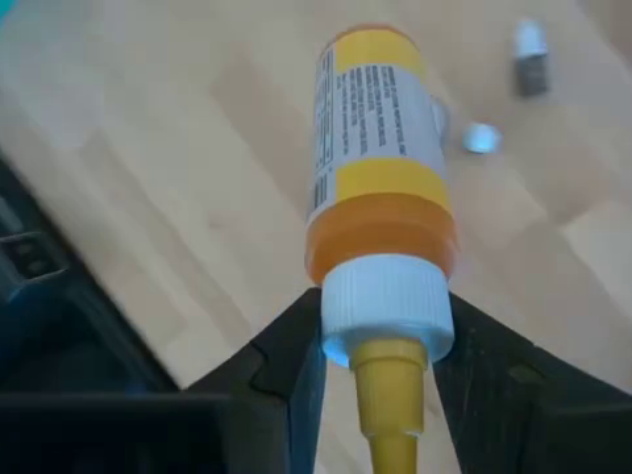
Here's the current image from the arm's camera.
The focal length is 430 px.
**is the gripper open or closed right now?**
Partly open, around a bottle's cap

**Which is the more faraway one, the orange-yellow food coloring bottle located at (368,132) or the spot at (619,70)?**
The spot at (619,70) is further away.

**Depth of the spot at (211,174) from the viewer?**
Depth: 34.3 centimeters.

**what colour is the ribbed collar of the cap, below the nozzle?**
The ribbed collar is white.

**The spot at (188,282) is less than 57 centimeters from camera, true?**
Yes.

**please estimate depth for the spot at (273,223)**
33.7 centimeters or so.

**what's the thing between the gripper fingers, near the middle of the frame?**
It's a small plastic bottle with a long narrow tip and a printed label.

